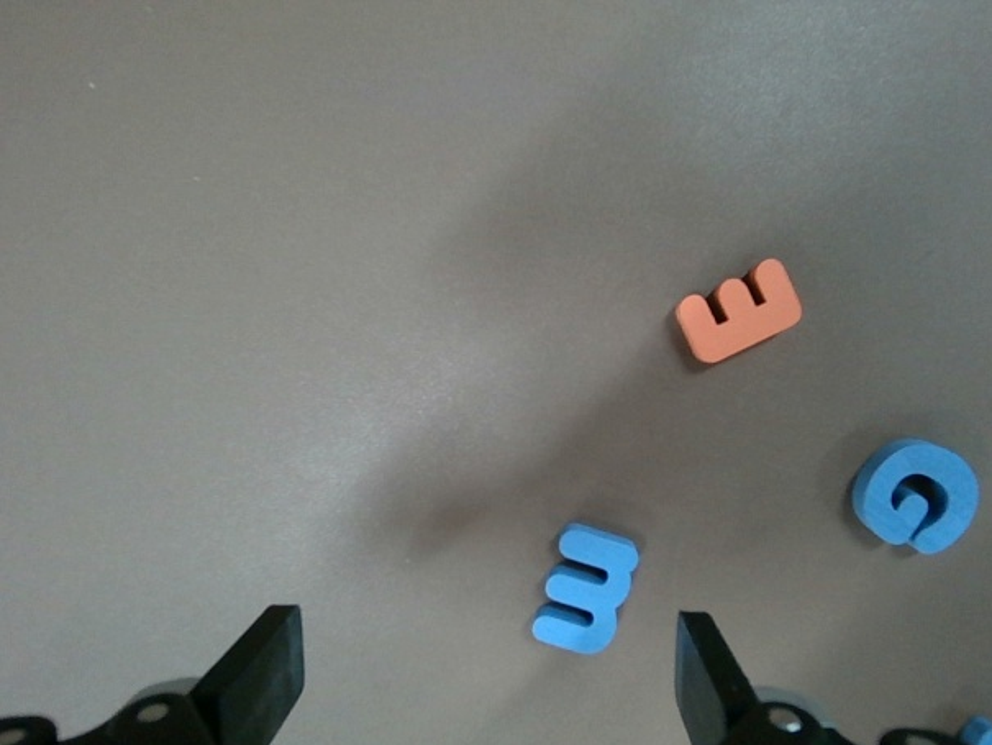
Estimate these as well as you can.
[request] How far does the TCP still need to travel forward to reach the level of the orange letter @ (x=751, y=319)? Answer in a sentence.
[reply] Along where the gripper points, the separation between its tips and the orange letter @ (x=751, y=319) is 24 mm.
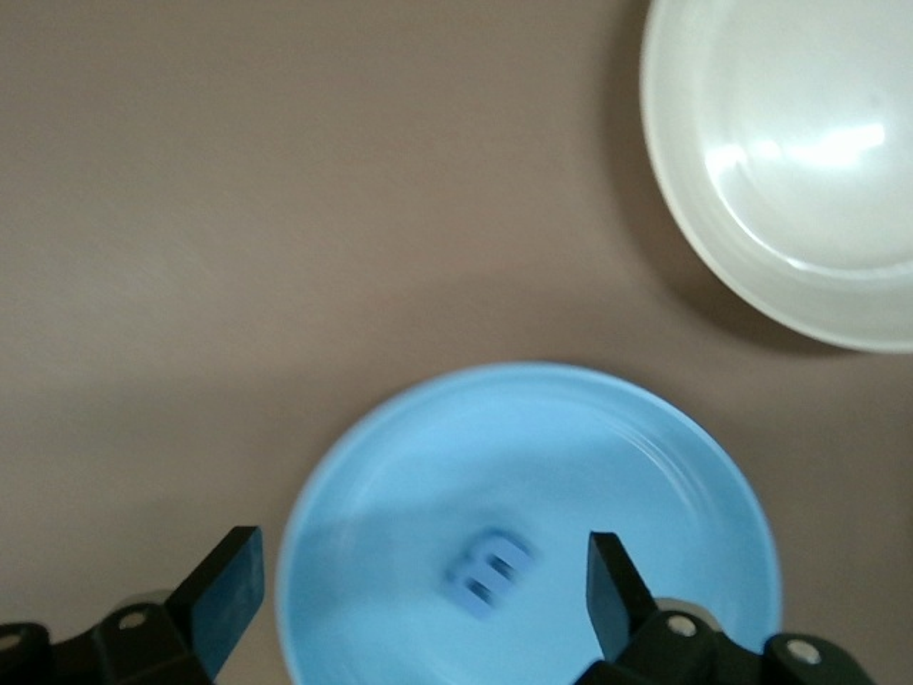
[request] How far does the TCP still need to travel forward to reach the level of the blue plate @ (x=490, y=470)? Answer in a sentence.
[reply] Along where the gripper points, the separation between its tips and the blue plate @ (x=490, y=470) is 69 mm.
